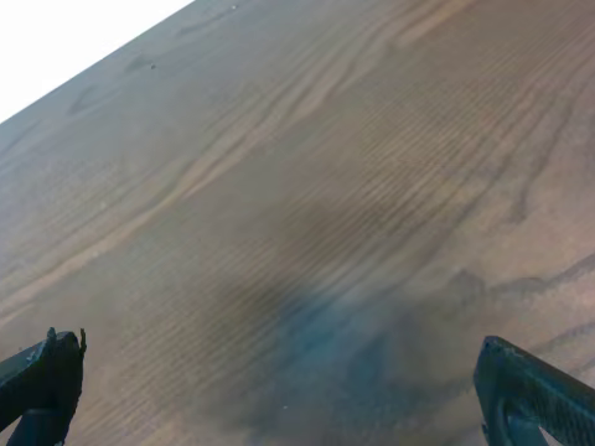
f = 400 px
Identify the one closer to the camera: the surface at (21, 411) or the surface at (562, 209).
The surface at (21, 411)
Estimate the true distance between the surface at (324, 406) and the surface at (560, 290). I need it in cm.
12.8 centimetres
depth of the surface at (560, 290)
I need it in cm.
19.9 centimetres
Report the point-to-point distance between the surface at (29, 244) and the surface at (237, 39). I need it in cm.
30.1 centimetres
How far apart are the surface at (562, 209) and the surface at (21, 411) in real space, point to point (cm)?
24.9 centimetres
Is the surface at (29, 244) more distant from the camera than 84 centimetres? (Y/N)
N
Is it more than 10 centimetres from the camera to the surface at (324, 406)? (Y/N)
Y
